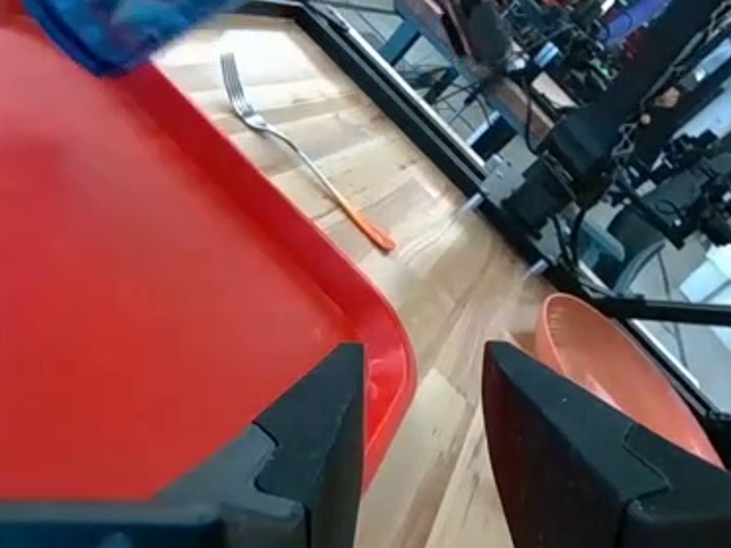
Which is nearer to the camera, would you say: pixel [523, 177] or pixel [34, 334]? pixel [34, 334]
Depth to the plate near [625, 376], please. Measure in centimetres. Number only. 66.2
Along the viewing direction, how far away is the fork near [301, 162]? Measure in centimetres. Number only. 52.2
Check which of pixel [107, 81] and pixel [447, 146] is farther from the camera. pixel [447, 146]
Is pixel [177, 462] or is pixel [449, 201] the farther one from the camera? pixel [449, 201]
